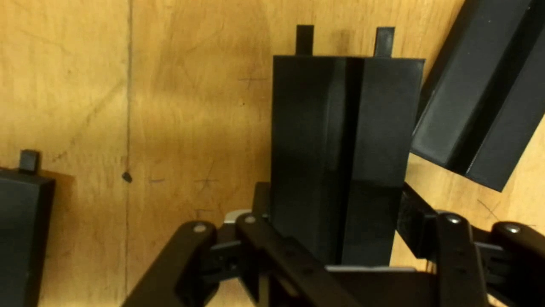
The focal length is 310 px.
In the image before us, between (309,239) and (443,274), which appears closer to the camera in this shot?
(443,274)

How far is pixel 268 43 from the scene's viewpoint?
0.547 ft

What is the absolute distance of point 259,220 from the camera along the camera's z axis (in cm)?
12.0

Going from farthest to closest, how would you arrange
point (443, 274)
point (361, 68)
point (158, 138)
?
point (158, 138) → point (361, 68) → point (443, 274)

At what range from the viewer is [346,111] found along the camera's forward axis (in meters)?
0.133

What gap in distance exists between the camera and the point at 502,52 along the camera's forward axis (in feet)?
0.543

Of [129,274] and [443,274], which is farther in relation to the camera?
[129,274]

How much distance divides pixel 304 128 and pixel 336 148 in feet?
0.057

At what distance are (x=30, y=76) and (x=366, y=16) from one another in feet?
0.586

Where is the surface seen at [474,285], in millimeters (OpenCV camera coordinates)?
(51, 33, 80)

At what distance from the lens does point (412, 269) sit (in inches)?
3.83

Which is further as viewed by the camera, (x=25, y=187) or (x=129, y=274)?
(x=129, y=274)

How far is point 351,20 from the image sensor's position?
16.8 centimetres

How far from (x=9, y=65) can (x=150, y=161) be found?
0.084m

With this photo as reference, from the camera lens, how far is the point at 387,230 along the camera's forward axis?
0.487 feet

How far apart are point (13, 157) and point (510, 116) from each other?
0.267 metres

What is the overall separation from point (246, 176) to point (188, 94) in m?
0.055

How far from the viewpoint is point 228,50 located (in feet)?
0.544

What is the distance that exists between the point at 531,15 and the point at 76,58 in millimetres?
237

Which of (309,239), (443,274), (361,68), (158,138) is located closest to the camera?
(443,274)

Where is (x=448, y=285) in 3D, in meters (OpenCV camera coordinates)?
(0.044, 0.033, 0.079)

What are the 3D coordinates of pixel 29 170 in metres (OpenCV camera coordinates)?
(-0.130, 0.008, 0.166)

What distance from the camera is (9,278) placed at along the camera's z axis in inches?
6.42
